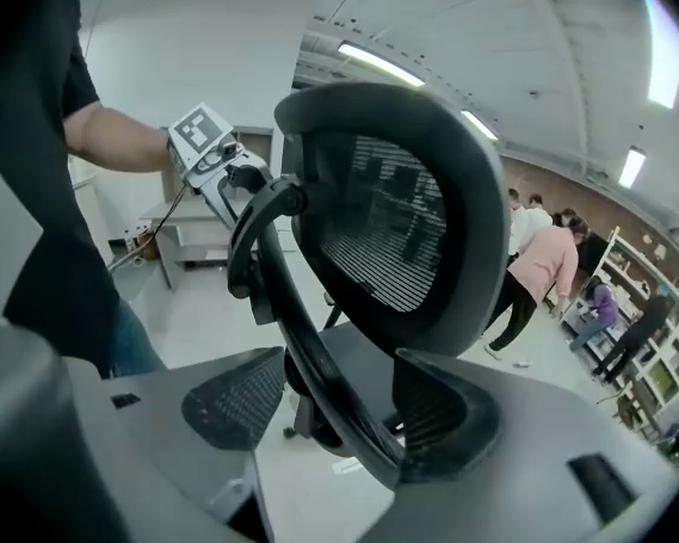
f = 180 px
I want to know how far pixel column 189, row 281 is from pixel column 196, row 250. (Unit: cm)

~28.7 cm

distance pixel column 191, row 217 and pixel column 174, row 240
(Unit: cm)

~49.0 cm

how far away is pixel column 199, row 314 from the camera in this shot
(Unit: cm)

~114.9 cm

